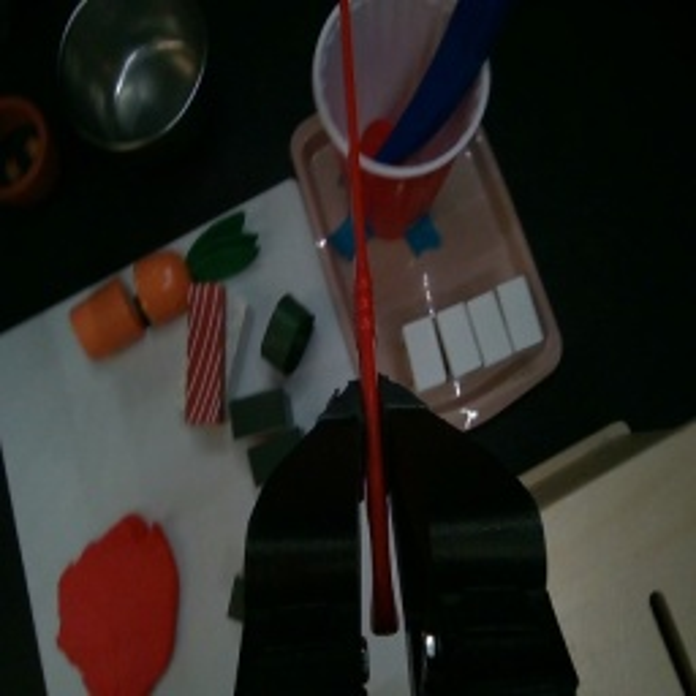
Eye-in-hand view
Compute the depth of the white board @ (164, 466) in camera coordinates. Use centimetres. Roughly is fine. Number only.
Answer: 31
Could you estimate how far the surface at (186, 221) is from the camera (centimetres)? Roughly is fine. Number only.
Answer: 34
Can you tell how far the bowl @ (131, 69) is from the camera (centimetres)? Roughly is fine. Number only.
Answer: 35
